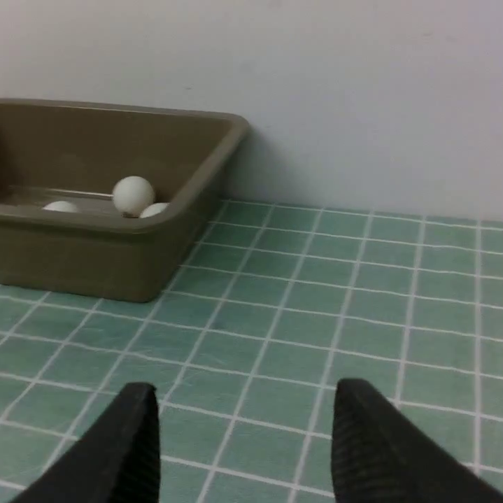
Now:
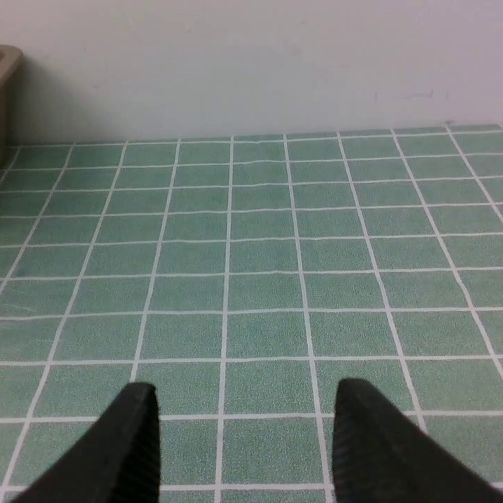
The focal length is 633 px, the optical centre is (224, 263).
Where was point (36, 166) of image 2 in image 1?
[238, 222]
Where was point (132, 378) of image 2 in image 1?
[305, 449]
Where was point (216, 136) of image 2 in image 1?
[408, 213]
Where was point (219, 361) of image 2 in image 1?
hidden
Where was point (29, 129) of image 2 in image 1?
[236, 186]
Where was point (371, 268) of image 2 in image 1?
out of view
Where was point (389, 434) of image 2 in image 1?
on the gripper
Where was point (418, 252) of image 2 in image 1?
out of view
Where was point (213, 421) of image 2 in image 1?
out of view
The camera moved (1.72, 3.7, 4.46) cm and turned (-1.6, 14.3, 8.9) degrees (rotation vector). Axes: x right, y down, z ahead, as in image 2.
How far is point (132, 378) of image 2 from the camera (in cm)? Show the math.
In image 1: (305, 449)
Lens distortion: small
With the camera's turn undone = (305, 449) rotated by (1.6, -14.3, -8.9) degrees = (173, 427)
Shift in y = 427 − 378 = 49 px
Pixels from centre = 427 − 263 = 164 px
Depth = (focal length × move down − pixels from centre × move ahead) / shift = (633 × 3.7 − 164 × 4.46) / 49 = (2342.1 − 731.44) / 49 = 1610.66 / 49 = 32.9 cm
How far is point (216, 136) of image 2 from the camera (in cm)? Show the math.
In image 1: (408, 213)
Lens distortion: small
With the camera's turn undone = (408, 213) rotated by (1.6, -14.3, -8.9) degrees = (235, 182)
Shift in y = 182 − 136 = 46 px
Pixels from centre = 182 − 263 = -81 px
Depth = (focal length × move down − pixels from centre × move ahead) / shift = (633 × 3.7 − (-81) × 4.46) / 46 = (2342.1 − (-361.26)) / 46 = 2703.36 / 46 = 58.8 cm
